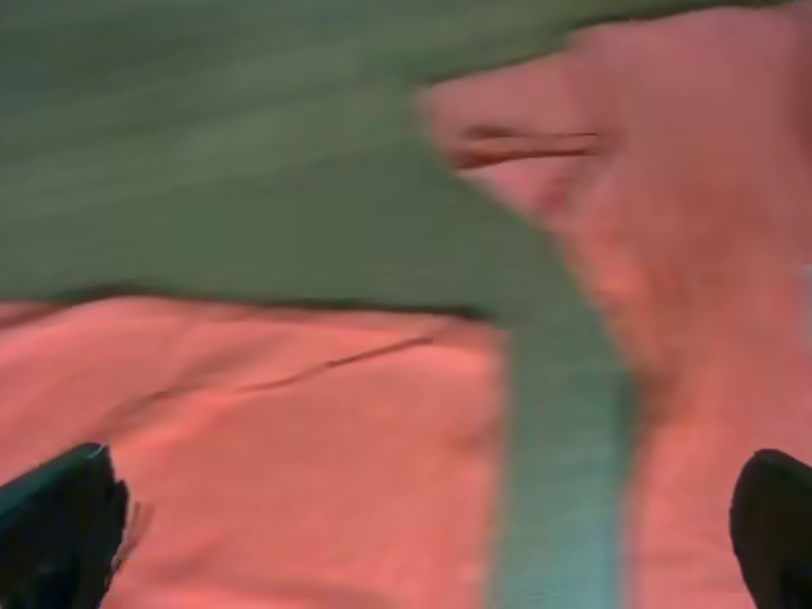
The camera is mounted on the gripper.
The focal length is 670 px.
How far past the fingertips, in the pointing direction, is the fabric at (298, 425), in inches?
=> 7.5 inches
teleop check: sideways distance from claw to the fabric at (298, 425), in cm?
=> Left by 6.5 centimetres
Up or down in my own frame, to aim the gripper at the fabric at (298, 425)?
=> Down
